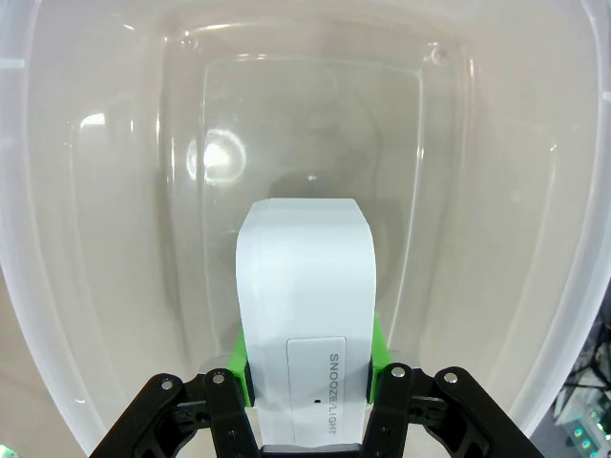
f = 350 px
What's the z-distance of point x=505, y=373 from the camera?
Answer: Somewhere near 15.1 cm.
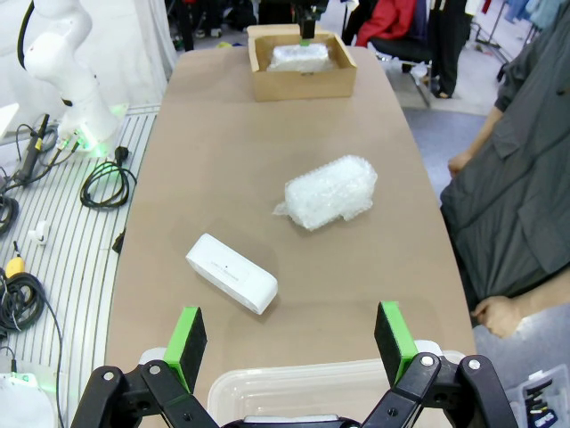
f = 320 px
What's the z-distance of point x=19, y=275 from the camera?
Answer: Somewhere near 58.8 cm.
